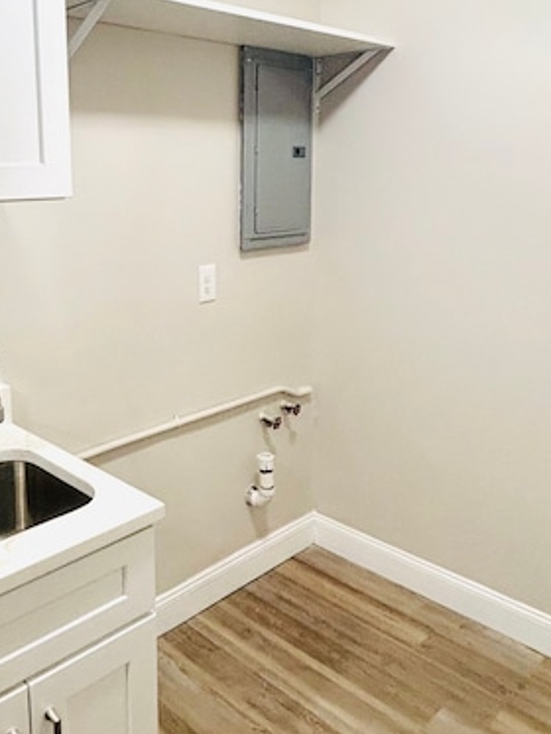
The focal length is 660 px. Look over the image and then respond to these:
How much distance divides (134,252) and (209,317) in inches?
16.1

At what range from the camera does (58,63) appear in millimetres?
1263

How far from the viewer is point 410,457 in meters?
2.61

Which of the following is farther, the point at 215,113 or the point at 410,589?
the point at 410,589

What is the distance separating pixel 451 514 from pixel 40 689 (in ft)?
5.57

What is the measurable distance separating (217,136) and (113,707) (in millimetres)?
1629

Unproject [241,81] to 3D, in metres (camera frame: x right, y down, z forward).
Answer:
(-0.13, -0.97, 2.14)

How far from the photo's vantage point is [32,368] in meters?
1.75

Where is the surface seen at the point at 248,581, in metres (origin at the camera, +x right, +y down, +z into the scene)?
(-0.14, 0.78, 2.65)

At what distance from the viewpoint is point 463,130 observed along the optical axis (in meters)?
2.23

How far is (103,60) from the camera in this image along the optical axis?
1705 millimetres

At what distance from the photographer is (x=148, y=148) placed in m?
1.91

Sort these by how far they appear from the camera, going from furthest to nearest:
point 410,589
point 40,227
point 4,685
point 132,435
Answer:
point 410,589 → point 132,435 → point 40,227 → point 4,685

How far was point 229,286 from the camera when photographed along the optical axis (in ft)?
7.58

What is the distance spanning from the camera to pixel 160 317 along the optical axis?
6.83ft

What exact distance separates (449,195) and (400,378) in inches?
26.6

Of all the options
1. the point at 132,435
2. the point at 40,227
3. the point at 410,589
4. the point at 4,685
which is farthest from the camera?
the point at 410,589

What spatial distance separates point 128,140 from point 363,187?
99 cm

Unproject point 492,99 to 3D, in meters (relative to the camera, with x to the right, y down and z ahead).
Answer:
(0.66, -0.86, 2.15)

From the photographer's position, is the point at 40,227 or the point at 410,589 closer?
the point at 40,227

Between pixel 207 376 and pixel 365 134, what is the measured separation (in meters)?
1.06

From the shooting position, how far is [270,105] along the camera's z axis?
2274mm
